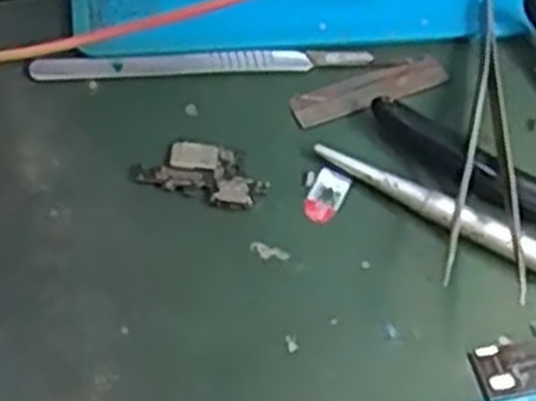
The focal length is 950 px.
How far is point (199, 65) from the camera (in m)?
0.325
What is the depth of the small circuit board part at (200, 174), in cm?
30.6
